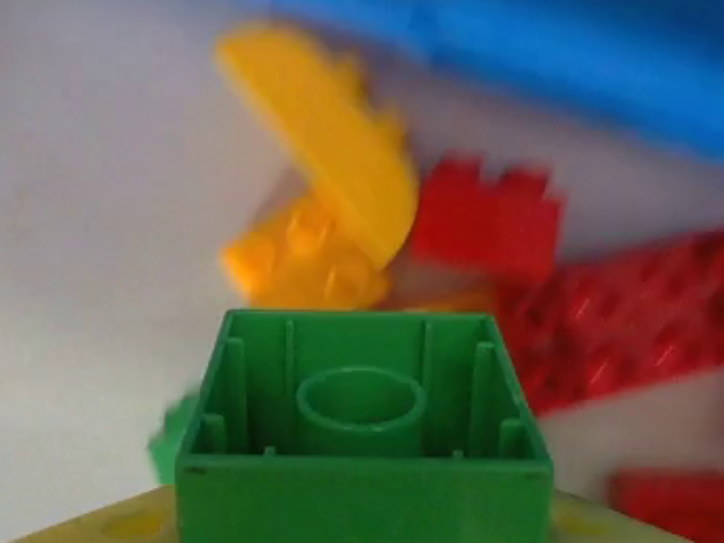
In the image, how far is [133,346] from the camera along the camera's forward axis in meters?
0.227

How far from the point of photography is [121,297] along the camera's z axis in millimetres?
226

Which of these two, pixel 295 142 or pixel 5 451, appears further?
pixel 5 451

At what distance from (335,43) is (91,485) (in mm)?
139

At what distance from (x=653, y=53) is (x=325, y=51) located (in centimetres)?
7.1

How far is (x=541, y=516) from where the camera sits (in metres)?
0.072

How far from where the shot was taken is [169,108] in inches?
8.66

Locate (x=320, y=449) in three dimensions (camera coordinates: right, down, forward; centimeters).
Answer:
(-0.4, 1.8, 8.5)

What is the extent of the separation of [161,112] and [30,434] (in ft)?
0.319

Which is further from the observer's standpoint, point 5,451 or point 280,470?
point 5,451

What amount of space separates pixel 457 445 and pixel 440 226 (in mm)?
93

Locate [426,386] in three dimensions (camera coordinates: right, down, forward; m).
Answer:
(0.007, 0.013, 0.096)

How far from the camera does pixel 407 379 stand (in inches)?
3.54

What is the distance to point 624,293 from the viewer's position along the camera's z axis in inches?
7.64

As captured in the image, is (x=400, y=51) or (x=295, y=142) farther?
(x=400, y=51)

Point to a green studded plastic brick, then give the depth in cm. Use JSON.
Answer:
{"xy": [363, 506], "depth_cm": 7.0}

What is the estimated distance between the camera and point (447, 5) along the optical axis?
6.21 inches

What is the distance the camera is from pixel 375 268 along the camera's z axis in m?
0.197
